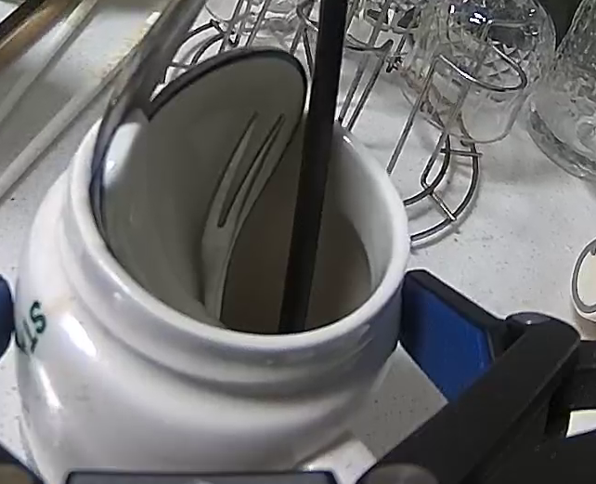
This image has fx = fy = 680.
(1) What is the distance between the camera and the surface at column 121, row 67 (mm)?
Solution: About 333 millimeters from the camera.
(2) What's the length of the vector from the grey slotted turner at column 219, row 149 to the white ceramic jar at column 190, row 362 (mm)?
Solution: Around 43 millimeters, point to point.
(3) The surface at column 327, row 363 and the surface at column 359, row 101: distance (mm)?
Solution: Roughly 277 millimeters in a straight line.
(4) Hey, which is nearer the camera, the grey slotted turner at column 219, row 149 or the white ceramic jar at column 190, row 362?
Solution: That would be the white ceramic jar.
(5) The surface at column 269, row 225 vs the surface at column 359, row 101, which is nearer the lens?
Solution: Going with the surface at column 269, row 225.
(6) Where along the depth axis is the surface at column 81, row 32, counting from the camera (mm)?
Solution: Close to 344 millimeters.
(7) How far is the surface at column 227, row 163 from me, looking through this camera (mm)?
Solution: 130 millimeters or so.
